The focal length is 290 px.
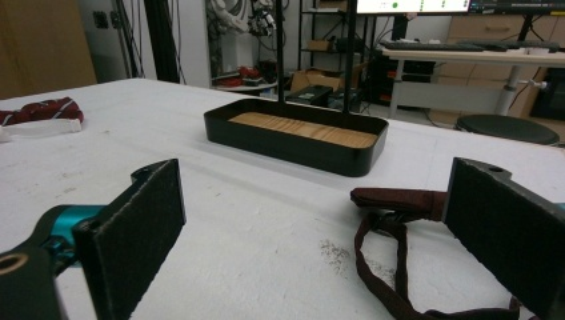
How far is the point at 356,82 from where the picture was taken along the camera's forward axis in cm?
259.3

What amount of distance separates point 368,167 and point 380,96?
2661 millimetres

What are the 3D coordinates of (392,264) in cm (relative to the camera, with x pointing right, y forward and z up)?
(6.6, 17.4, -6.3)

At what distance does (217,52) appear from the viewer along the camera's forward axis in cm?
294.9

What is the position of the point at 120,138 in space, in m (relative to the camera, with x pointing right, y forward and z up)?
(-0.197, 0.352, 0.026)

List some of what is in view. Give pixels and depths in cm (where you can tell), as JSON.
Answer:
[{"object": "black tray", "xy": [297, 140], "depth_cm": 28.0}, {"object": "dark bow tie", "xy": [400, 200]}]

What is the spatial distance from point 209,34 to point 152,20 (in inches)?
63.93

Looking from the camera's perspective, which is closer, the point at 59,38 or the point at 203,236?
the point at 203,236

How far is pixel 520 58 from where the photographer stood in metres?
1.15

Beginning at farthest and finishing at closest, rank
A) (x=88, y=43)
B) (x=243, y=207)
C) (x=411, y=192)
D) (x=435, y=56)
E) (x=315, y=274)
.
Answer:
(x=88, y=43) → (x=435, y=56) → (x=243, y=207) → (x=411, y=192) → (x=315, y=274)

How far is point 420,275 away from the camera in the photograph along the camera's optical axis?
0.546 ft

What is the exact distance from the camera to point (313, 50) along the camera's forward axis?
2.91 m

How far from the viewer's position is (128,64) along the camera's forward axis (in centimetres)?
162.9

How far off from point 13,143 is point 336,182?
36.9 cm

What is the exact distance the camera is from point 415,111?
2.62 meters

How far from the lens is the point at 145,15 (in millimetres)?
1313

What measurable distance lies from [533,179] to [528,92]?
221.2cm

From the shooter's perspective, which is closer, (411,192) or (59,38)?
(411,192)
